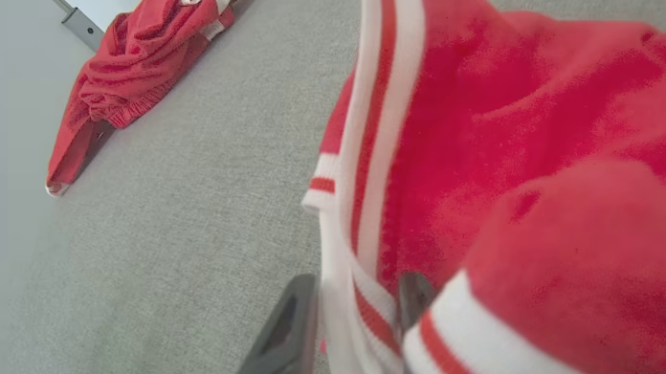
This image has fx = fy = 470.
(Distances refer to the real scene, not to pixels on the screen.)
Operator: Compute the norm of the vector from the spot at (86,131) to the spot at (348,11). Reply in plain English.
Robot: distance from the spot at (86,131) to the spot at (348,11) is roughly 289 millimetres
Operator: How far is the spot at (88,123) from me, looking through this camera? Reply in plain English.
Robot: The depth of the spot at (88,123) is 457 millimetres.
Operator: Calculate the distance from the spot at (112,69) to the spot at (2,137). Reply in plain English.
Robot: A string stretched from the spot at (112,69) to the spot at (2,137) would measure 764 millimetres.
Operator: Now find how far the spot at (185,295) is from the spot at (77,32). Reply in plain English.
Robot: As the crow flies, the spot at (77,32) to the spot at (185,295) is 1050 millimetres.
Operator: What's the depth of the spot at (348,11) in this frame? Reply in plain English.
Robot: The camera is separated from the spot at (348,11) by 298 millimetres.
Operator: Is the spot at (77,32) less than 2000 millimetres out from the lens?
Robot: yes
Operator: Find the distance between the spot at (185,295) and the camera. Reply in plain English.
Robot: The z-distance from the camera to the spot at (185,295) is 237 millimetres.
